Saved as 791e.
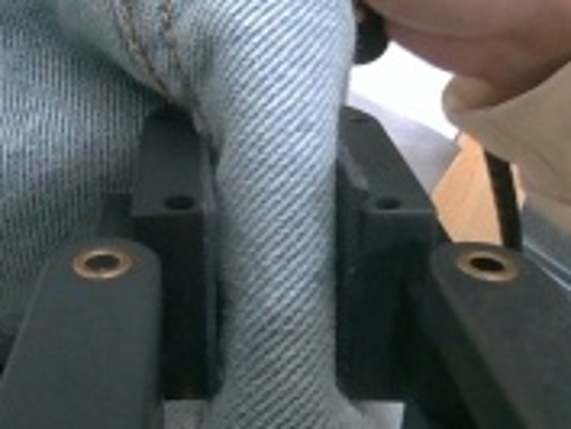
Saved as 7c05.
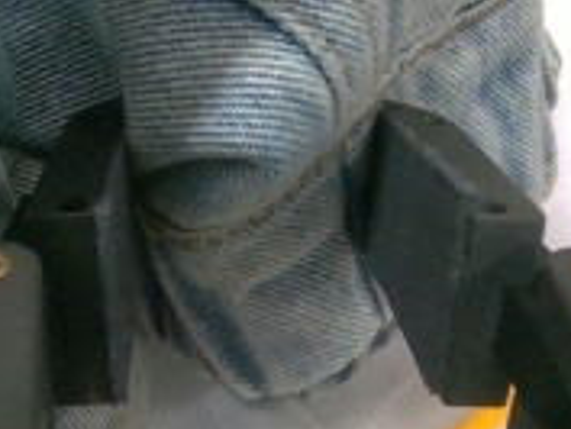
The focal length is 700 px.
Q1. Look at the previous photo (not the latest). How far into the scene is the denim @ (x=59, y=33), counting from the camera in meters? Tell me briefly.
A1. Its depth is about 0.101 m.

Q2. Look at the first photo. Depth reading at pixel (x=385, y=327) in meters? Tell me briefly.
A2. Estimated at 0.084 m.

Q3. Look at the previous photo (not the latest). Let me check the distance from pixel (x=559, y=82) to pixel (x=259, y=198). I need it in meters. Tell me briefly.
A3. They're about 0.173 m apart.

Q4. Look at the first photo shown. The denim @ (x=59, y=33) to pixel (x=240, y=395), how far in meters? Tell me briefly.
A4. I get 0.059 m.

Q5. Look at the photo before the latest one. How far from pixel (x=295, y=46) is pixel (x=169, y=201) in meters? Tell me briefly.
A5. Around 0.026 m.

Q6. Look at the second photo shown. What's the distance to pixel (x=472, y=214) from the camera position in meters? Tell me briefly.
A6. Its depth is about 0.079 m.

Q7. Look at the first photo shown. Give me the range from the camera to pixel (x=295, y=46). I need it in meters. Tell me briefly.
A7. The depth is 0.088 m.

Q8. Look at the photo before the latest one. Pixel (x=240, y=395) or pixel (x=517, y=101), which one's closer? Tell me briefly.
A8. That would be pixel (x=240, y=395).

